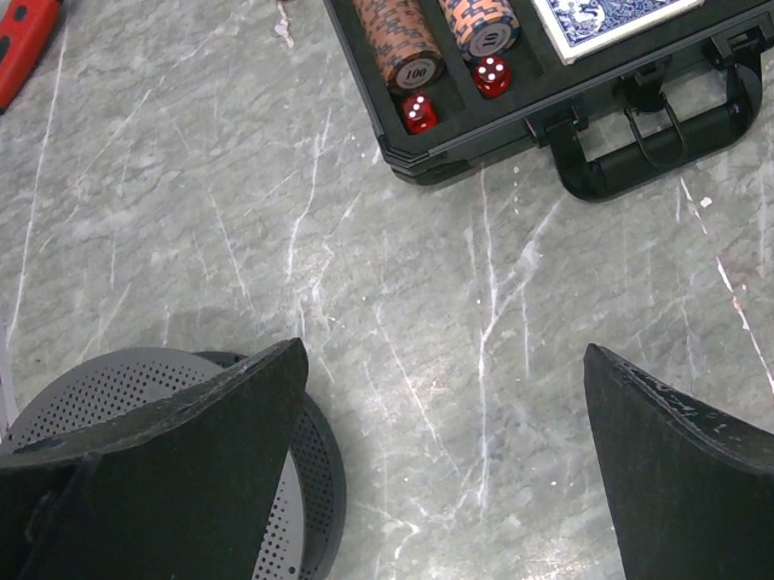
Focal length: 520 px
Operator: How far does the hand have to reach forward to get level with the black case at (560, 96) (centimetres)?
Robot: 20.9 cm
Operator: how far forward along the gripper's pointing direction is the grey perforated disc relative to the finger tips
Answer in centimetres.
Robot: 6.8 cm
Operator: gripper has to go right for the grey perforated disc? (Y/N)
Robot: N
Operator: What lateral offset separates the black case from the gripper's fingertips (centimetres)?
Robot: Right 6.2 cm
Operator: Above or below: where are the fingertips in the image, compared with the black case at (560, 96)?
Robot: Below
